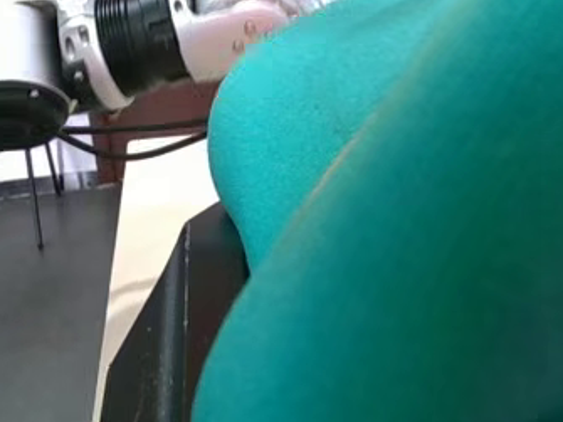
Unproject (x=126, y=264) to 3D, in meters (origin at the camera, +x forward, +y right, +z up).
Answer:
(0.442, -0.105, -0.036)

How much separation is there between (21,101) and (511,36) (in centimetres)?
31.6

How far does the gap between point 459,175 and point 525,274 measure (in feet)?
0.034

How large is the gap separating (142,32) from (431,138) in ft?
1.016

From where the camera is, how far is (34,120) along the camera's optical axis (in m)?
0.332

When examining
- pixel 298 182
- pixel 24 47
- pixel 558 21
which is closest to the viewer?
pixel 558 21

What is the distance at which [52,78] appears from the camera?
333 millimetres

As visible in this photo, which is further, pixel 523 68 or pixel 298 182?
pixel 298 182

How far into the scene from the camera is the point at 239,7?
12.96 inches

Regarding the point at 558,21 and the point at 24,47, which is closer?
the point at 558,21

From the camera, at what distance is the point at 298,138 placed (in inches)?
2.84

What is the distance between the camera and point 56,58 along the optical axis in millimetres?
337

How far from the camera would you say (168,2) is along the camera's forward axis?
1.092 ft

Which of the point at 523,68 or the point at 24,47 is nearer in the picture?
the point at 523,68

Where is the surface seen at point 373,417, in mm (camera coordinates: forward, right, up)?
(55, 7, -16)

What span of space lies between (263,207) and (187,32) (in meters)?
0.278

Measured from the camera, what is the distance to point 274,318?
0.056m

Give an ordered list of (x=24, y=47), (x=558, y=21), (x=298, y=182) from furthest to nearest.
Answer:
(x=24, y=47), (x=298, y=182), (x=558, y=21)

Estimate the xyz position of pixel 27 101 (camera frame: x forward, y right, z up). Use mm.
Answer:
(325, -130, 56)

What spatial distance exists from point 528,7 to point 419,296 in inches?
0.89

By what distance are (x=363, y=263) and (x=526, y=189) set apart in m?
0.013

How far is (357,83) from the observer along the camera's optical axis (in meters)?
0.071

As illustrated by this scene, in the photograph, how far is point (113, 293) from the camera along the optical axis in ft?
1.314
